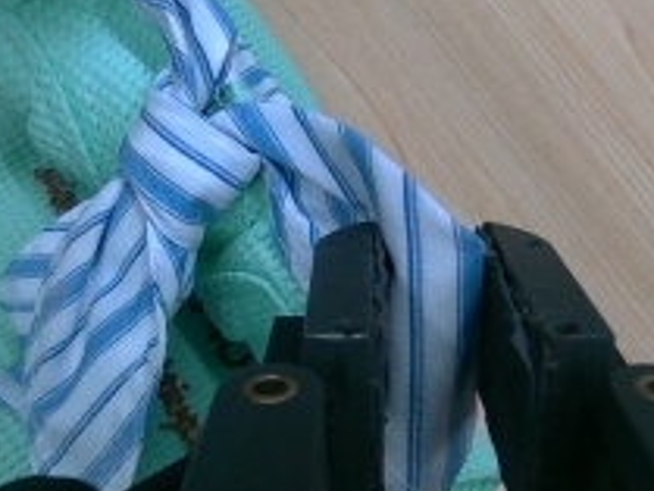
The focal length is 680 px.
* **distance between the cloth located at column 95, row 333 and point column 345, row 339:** 47 mm
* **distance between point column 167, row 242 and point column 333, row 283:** 31 mm
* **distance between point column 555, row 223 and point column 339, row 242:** 116 mm
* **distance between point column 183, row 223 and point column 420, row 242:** 35 mm
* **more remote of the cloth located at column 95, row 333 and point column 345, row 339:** the cloth located at column 95, row 333
